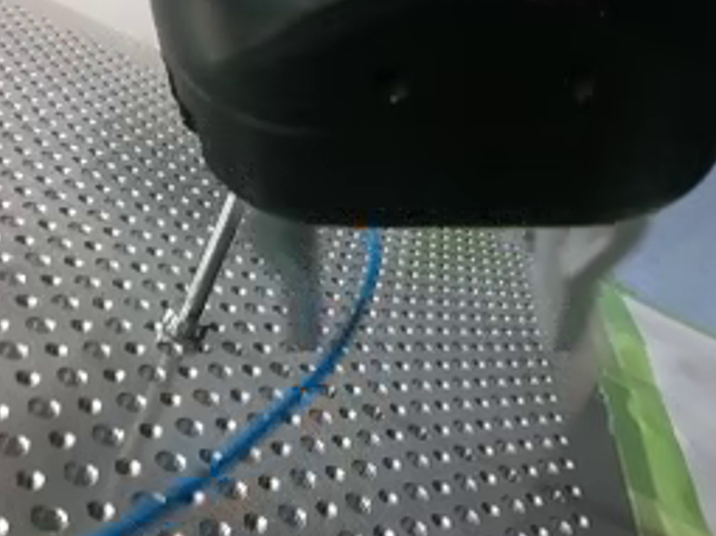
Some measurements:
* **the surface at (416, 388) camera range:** 367 millimetres
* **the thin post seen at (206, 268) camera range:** 315 millimetres
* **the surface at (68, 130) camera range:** 456 millimetres
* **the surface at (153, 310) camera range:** 329 millimetres
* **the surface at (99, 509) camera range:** 226 millimetres
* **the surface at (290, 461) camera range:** 280 millimetres
